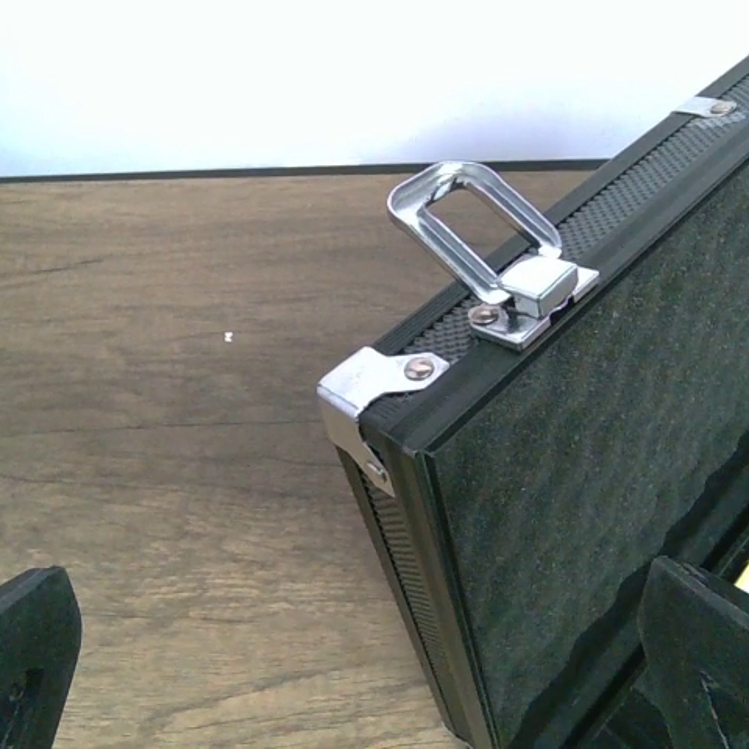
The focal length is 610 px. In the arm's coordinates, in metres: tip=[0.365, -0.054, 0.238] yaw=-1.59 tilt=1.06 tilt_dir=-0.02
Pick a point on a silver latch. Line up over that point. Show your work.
Silver latch: at (482, 234)
Spot straight below the gripper: (362, 741)
Error right in the picture ≈ 0.093 m
Error up in the picture ≈ 0.323 m
Picture right, in the arm's axes = (cos(yaw), sin(yaw)) = (cos(-1.59), sin(-1.59)) = (-0.019, -1.000)
Picture up, in the arm's axes = (-sin(yaw), cos(yaw)) = (1.000, -0.019)
Move = error right × picture right + error up × picture up = 0.093 × (-0.019, -1.000) + 0.323 × (1.000, -0.019) = (0.321, -0.099) m
Target = tip + move = (0.365, -0.054) + (0.321, -0.099) = (0.686, -0.153) m
Length of the move = √(0.321² + (-0.099)²) = 0.336 m
Already lined up (within 0.02 m)? 0.336 ≥ 0.02, so no
